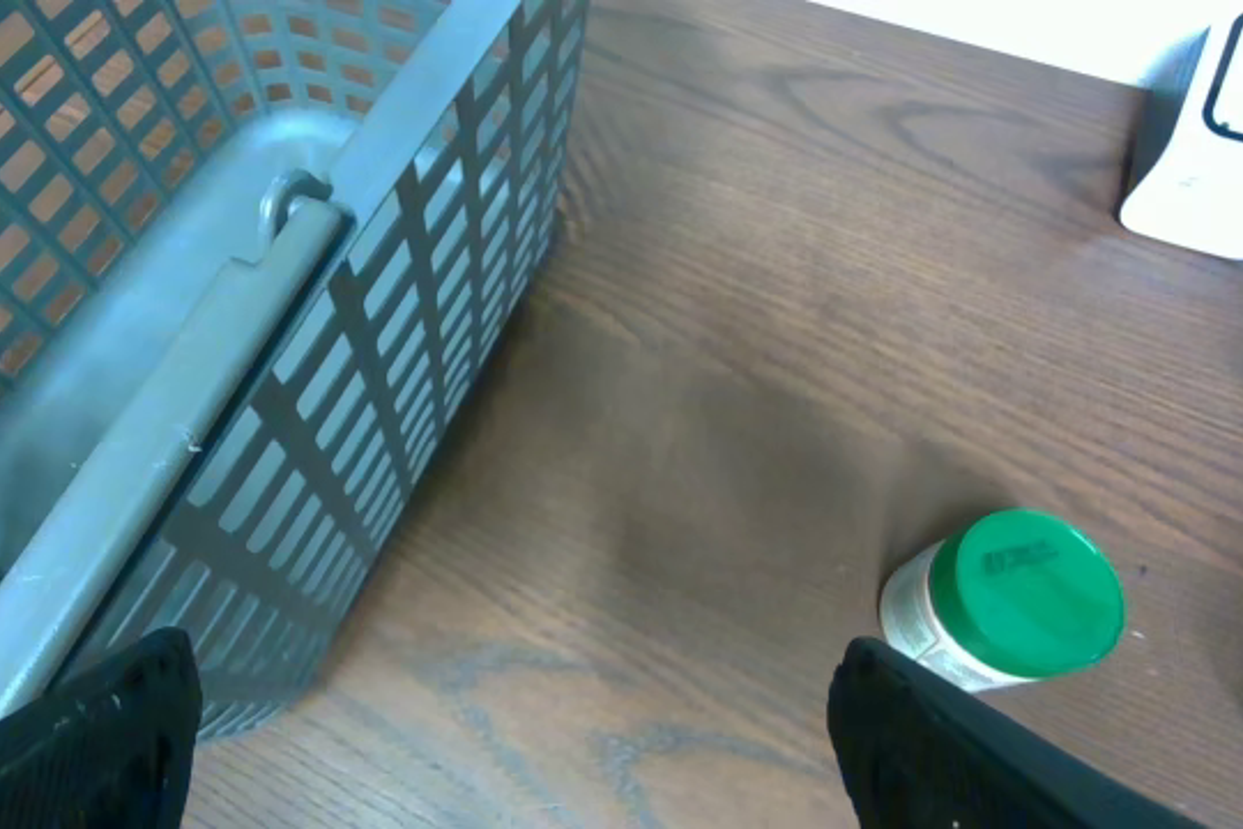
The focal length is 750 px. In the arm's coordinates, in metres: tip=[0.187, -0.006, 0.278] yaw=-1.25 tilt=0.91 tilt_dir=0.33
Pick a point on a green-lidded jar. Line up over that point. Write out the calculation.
Green-lidded jar: pixel (1004, 602)
Where the gripper would land: (522, 754)
Error right in the image ≈ 0.195 m
Error up in the image ≈ 0.053 m
Image right, in the arm's axes = (cos(yaw), sin(yaw)) = (cos(-1.25), sin(-1.25)) = (0.315, -0.949)
Image up, in the arm's axes = (-sin(yaw), cos(yaw)) = (0.949, 0.315)
Move = error right * image right + error up * image up = 0.195 * (0.315, -0.949) + 0.053 * (0.949, 0.315) = (0.112, -0.168) m
Goal = tip + move = (0.187, -0.006) + (0.112, -0.168) = (0.299, -0.174) m
Distance to move = sqrt(0.112^2 + (-0.168)^2) = 0.202 m
Lined up before moving (within 0.02 m)? 0.202 >= 0.02, so no
